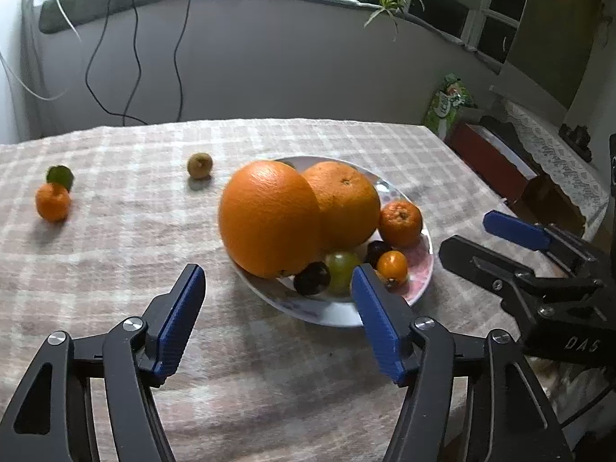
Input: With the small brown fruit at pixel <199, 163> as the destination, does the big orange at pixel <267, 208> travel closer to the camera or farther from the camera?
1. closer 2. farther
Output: 2
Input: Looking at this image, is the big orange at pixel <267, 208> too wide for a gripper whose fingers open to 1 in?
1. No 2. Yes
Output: 2
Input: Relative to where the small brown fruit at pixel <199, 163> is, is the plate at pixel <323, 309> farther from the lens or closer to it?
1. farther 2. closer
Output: 2
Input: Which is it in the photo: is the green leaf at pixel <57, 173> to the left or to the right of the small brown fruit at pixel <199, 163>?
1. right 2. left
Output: 2
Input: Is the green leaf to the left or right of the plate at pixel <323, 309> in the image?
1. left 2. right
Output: 1
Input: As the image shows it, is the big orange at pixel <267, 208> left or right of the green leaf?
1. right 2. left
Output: 1
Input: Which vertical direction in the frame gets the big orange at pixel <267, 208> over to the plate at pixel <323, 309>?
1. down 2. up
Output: 1
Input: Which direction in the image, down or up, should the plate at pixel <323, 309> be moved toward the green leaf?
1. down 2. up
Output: 2
